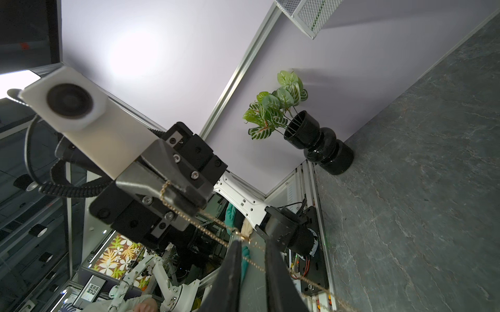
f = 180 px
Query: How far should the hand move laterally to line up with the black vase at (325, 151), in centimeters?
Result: right by 19.3
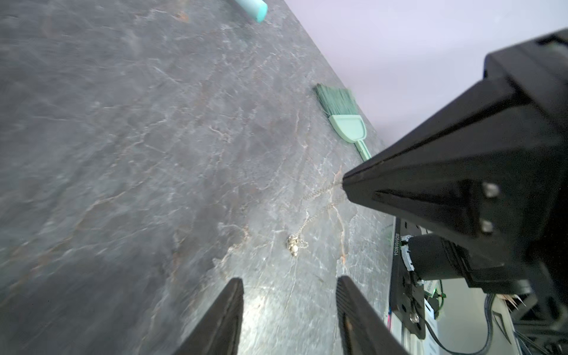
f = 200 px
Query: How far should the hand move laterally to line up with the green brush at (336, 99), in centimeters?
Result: right by 9.6
